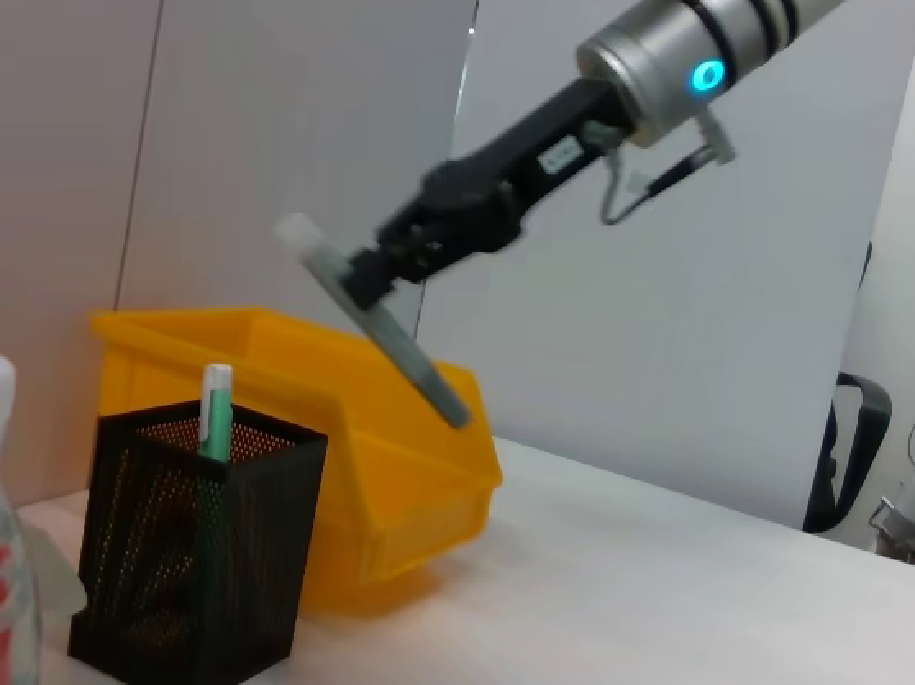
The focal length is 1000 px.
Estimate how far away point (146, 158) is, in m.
0.621
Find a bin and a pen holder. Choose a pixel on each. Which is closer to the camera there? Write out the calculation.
Bin: pixel (410, 480), depth ≈ 63.0 cm
Pen holder: pixel (194, 549), depth ≈ 41.5 cm
Depths: 41.5 < 63.0
Closer: pen holder
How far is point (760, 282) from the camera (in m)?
0.898
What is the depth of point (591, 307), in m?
0.946
